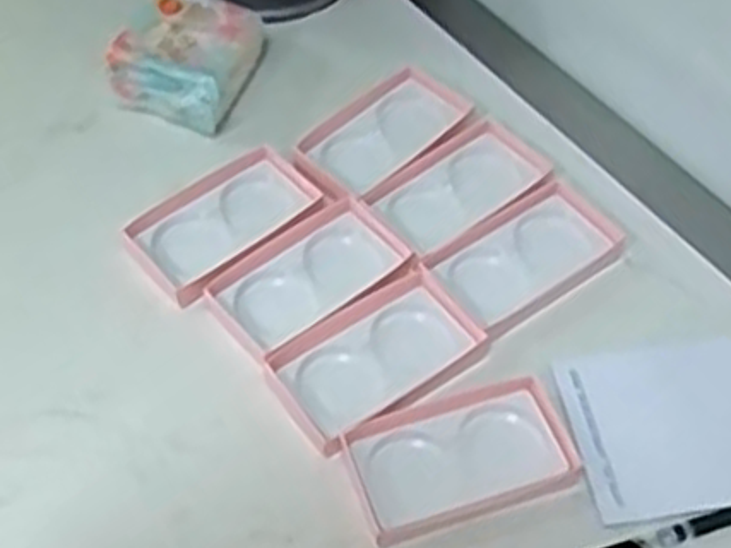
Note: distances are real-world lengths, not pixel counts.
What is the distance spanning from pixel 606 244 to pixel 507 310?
94mm

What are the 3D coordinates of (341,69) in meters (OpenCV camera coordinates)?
(-0.023, -0.194, 1.011)

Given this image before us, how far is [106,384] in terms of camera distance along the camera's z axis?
0.74m

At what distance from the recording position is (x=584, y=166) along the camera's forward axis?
94.8cm

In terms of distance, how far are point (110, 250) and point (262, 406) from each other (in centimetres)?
18.9

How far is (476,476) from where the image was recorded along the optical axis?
0.72 metres

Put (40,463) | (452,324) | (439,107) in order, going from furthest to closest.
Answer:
(439,107)
(452,324)
(40,463)

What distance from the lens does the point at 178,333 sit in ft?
2.54

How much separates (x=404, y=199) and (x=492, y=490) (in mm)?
260

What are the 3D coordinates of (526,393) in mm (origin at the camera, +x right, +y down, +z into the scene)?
(113, 83, 750)

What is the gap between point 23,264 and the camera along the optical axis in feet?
2.67

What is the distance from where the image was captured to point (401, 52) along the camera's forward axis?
1.02m

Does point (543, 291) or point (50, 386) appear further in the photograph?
point (543, 291)

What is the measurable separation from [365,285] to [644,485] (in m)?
0.24

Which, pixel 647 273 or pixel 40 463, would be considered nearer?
pixel 40 463

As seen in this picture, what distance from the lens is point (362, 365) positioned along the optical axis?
76.2 cm

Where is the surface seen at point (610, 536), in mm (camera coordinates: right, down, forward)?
(160, 172, 700)

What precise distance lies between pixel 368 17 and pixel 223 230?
318 mm

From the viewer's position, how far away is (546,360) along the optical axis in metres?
0.78

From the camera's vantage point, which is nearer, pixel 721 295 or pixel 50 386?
pixel 50 386

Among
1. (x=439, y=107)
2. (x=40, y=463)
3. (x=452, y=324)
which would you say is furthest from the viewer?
(x=439, y=107)

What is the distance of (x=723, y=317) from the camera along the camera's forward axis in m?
0.82

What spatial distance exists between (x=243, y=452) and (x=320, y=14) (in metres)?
0.49
